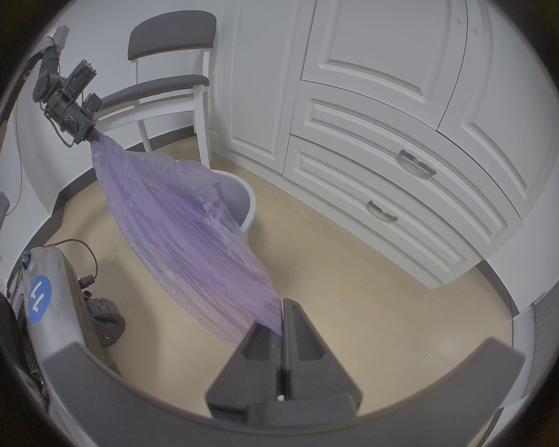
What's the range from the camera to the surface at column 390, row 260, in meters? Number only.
0.505

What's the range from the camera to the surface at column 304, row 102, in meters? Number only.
0.384

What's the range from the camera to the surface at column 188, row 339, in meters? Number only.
0.272

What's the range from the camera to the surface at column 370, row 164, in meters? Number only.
0.372

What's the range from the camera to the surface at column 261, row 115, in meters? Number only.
0.509

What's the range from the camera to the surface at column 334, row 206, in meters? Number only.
0.550

